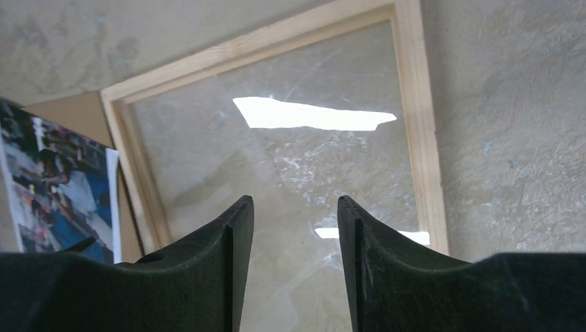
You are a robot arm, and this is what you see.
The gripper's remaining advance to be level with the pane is 9.1 cm.
